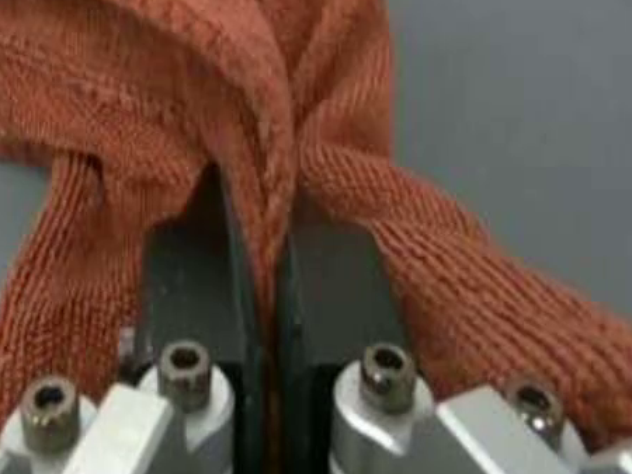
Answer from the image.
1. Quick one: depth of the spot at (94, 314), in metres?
0.134
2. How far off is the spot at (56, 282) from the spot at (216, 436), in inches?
2.6
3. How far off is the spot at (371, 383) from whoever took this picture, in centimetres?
8.9
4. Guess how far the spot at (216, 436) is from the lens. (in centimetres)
8.4
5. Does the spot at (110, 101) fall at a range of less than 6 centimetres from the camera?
No.
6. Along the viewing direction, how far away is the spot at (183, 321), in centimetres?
9.5
